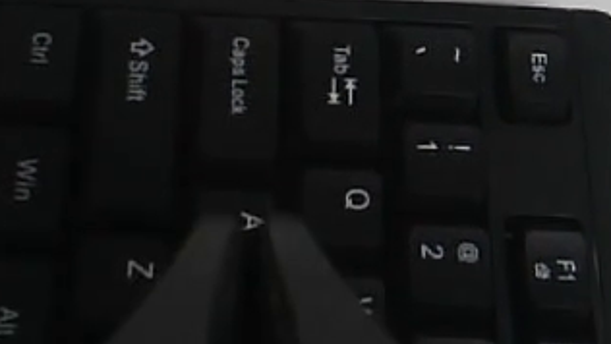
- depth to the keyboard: 17.4 cm
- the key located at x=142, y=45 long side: 3.9 cm
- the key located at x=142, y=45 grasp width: 1.4 cm
